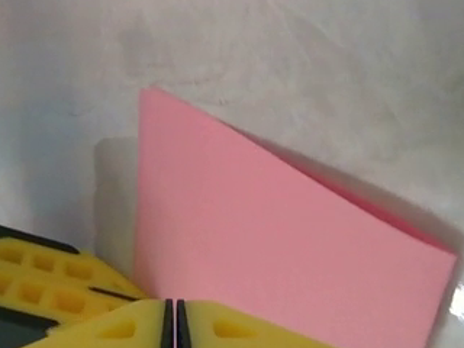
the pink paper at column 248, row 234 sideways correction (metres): 0.020 right
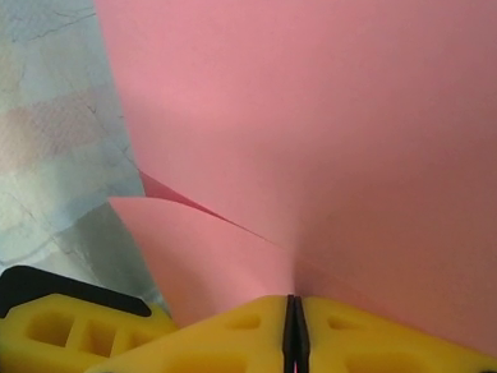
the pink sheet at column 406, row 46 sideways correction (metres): 0.013 right
